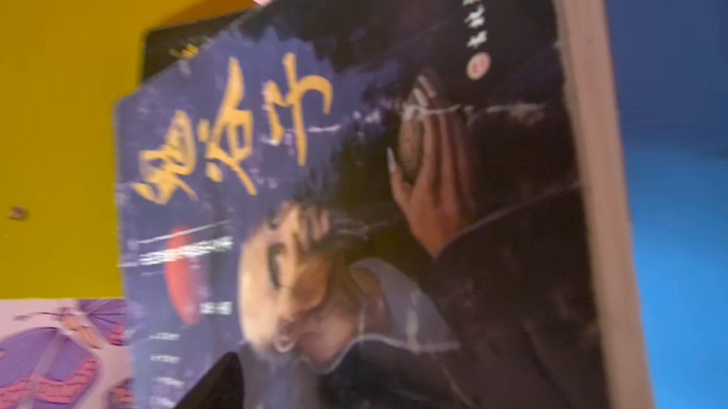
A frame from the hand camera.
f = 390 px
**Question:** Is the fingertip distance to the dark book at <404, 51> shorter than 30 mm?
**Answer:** Nope.

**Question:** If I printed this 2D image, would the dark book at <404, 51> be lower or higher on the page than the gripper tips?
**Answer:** Higher.

